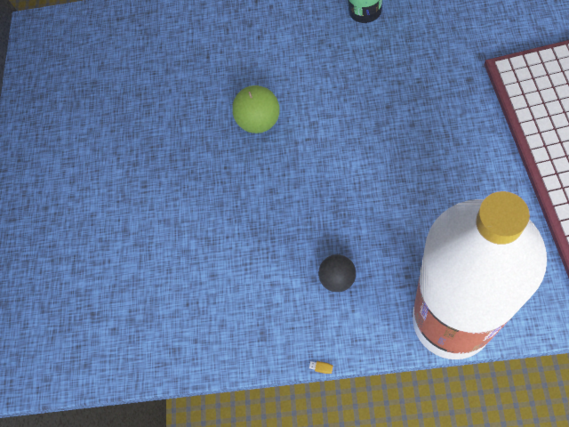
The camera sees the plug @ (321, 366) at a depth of 0.631 metres.
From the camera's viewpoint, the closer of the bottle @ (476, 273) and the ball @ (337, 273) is the bottle.
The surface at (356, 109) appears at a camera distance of 0.754 metres.
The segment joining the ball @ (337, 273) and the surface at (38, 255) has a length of 0.385 metres.
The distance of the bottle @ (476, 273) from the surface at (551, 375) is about 0.991 metres.
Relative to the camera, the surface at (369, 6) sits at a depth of 0.775 metres.
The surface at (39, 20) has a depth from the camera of 0.904 metres.
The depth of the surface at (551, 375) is 1.214 metres.
